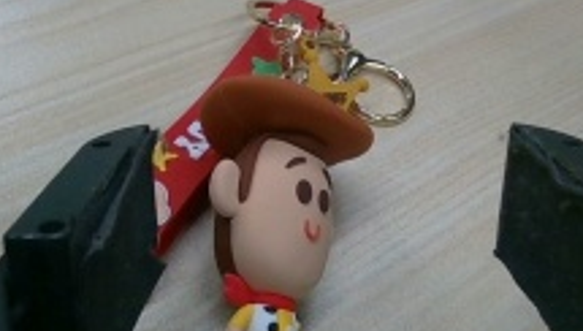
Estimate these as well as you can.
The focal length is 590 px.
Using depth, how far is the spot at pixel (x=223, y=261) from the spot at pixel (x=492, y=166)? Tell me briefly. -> About 0.085 m.
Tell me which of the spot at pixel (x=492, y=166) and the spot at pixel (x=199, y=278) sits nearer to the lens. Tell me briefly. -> The spot at pixel (x=199, y=278) is closer.
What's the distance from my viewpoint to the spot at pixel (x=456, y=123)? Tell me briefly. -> The camera is 0.173 m from the spot at pixel (x=456, y=123).
